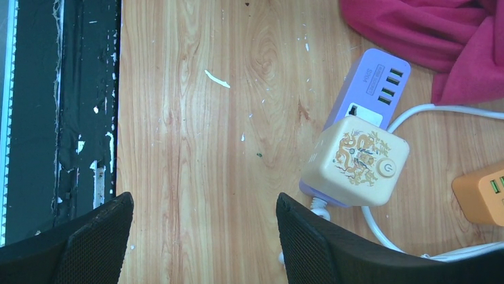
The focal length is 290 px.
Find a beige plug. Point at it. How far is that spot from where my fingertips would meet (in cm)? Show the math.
Where the fingertips would meet: at (203, 199), depth ≈ 14.9 cm
Beige plug: at (352, 169), depth ≈ 21.7 cm
Ahead = object depth - fingertip depth = 21.7 - 14.9 = 6.8 cm
Right of the fingertips ≈ 10.8 cm
Down from the fingertips ≈ -1.4 cm
Straight-line distance = √(ahead² + right² + down²) = √(6.8² + 10.8² + (-1.4)²) = 12.8 cm
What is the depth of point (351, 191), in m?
0.216
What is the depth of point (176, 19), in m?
0.332
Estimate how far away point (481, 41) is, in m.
0.264
